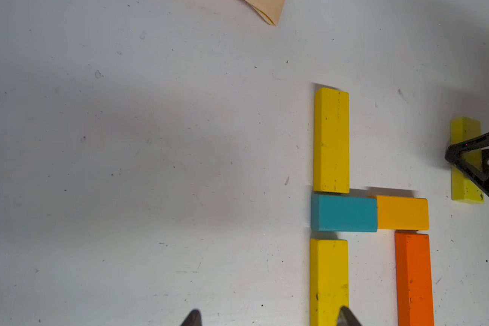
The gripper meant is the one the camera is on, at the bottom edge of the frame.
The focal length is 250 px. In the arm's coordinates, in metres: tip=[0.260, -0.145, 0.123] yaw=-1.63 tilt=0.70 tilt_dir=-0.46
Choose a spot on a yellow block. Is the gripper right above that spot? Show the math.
Yellow block: pixel (330, 251)
Where the gripper would land: (222, 268)
Gap right in the picture: about 0.089 m
Gap up in the picture: about 0.010 m
Picture right, in the arm's axes = (cos(yaw), sin(yaw)) = (cos(-1.63), sin(-1.63)) = (-0.059, -0.998)
Picture up, in the arm's axes = (-sin(yaw), cos(yaw)) = (0.998, -0.059)
Move = gap right * picture right + gap up * picture up = 0.089 * (-0.059, -0.998) + 0.010 * (0.998, -0.059) = (0.005, -0.089) m
Target = tip + move = (0.260, -0.145) + (0.005, -0.089) = (0.265, -0.234) m
Distance to move = sqrt(0.005^2 + (-0.089)^2) = 0.089 m
Lined up (within 0.02 m)? 0.089 >= 0.02, so no
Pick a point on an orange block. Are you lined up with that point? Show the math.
Orange block: pixel (415, 305)
Where the gripper would land: (222, 268)
Gap right in the picture: about 0.175 m
Gap up in the picture: about -0.037 m
Picture right, in the arm's axes = (cos(yaw), sin(yaw)) = (cos(-1.63), sin(-1.63)) = (-0.059, -0.998)
Picture up, in the arm's axes = (-sin(yaw), cos(yaw)) = (0.998, -0.059)
Move = gap right * picture right + gap up * picture up = 0.175 * (-0.059, -0.998) + (-0.037) * (0.998, -0.059) = (-0.047, -0.172) m
Target = tip + move = (0.260, -0.145) + (-0.047, -0.172) = (0.213, -0.317) m
Distance to move = sqrt((-0.047)^2 + (-0.172)^2) = 0.178 m
Lined up (within 0.02 m)? 0.178 >= 0.02, so no
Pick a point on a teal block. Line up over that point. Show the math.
Teal block: pixel (340, 214)
Where the gripper would land: (222, 268)
Gap right in the picture: about 0.099 m
Gap up in the picture: about 0.040 m
Picture right, in the arm's axes = (cos(yaw), sin(yaw)) = (cos(-1.63), sin(-1.63)) = (-0.059, -0.998)
Picture up, in the arm's axes = (-sin(yaw), cos(yaw)) = (0.998, -0.059)
Move = gap right * picture right + gap up * picture up = 0.099 * (-0.059, -0.998) + 0.040 * (0.998, -0.059) = (0.034, -0.101) m
Target = tip + move = (0.260, -0.145) + (0.034, -0.101) = (0.294, -0.246) m
Distance to move = sqrt(0.034^2 + (-0.101)^2) = 0.107 m
Lined up before the move (within 0.02 m)? 0.107 >= 0.02, so no
